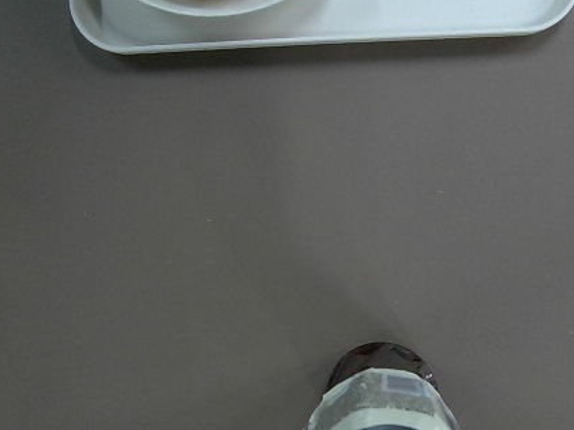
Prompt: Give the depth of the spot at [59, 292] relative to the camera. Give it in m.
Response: 0.397 m

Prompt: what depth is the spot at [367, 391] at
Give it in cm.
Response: 23.4 cm

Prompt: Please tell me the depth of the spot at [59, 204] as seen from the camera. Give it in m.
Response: 0.402 m

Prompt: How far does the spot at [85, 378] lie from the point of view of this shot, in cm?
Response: 39.1 cm

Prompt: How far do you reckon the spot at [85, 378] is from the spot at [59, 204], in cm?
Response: 10.8 cm

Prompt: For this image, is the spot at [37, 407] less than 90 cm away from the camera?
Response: yes

